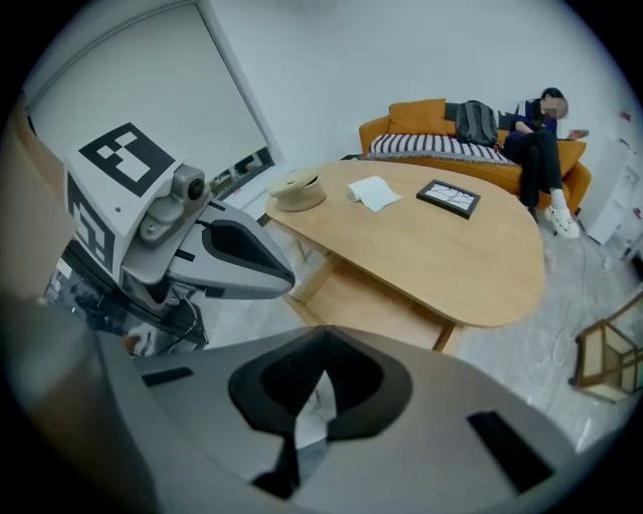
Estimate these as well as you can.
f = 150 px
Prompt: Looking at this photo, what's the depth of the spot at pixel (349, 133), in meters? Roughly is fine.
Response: 1.62

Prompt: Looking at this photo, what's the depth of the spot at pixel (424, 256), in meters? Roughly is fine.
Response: 0.26

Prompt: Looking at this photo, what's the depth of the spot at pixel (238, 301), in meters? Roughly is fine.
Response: 0.92

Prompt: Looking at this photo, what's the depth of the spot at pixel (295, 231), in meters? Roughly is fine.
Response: 0.45

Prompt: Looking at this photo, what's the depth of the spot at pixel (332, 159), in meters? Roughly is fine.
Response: 1.66

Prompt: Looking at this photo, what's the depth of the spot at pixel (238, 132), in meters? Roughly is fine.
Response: 1.01

